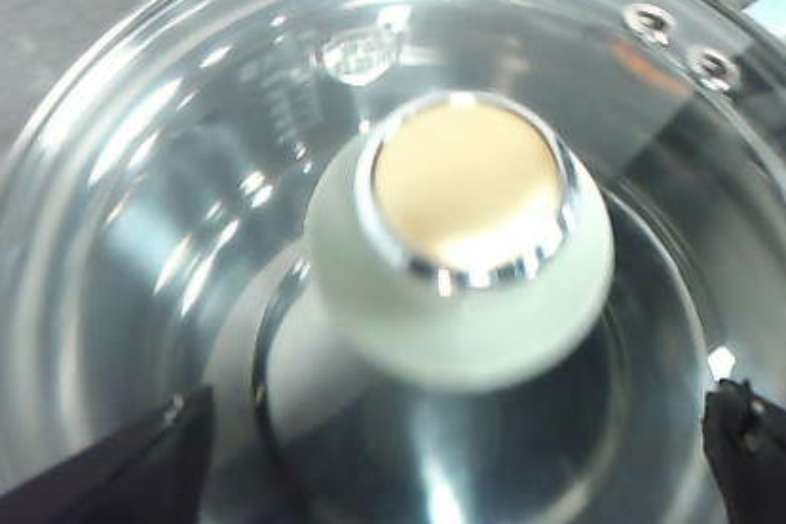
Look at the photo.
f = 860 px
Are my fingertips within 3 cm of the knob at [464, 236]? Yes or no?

No.

